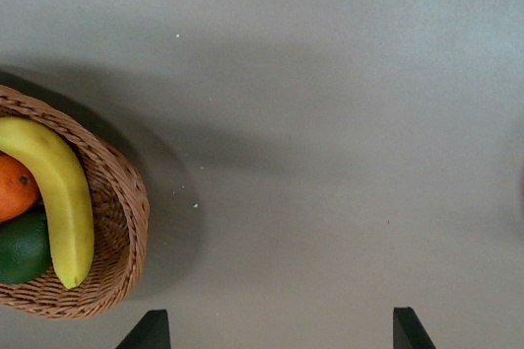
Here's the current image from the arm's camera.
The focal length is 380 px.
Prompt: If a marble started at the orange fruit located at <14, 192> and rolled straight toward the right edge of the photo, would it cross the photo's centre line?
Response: yes

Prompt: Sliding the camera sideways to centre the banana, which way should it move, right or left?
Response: left

